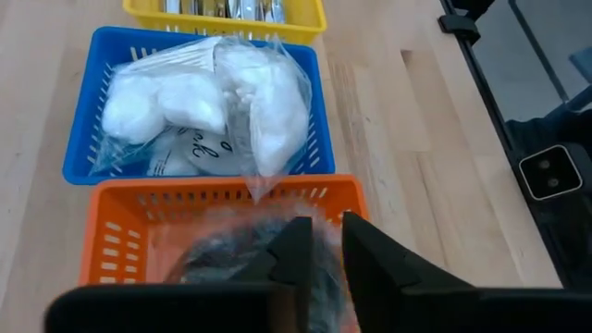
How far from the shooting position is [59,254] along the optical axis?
0.639ft

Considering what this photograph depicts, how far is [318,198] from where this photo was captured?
0.677 feet

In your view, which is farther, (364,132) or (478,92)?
(478,92)

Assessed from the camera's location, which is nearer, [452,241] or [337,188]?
[337,188]

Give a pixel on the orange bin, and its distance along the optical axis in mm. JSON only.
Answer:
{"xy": [222, 190], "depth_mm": 180}

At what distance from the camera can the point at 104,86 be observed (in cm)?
19.5

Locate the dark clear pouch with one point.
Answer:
[218, 256]

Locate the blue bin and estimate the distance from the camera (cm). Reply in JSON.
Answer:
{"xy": [81, 138], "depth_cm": 16.9}

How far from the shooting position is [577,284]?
282mm

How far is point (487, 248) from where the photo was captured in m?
0.275

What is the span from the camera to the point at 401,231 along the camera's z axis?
10.27 inches

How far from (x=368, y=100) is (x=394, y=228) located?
5.48 inches

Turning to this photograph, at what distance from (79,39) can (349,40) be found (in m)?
0.278

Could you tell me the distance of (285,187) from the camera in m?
0.189

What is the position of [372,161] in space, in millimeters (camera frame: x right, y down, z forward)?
(70, -8, 286)

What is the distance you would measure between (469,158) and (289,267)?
12.44 inches

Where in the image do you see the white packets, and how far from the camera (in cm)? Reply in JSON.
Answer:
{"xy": [203, 102], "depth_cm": 17.8}

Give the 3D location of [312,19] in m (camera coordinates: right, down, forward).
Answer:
(0.013, -0.143, 0.284)

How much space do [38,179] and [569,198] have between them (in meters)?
0.488

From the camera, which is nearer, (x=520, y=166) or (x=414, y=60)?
(x=520, y=166)

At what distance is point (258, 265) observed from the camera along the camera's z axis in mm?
67
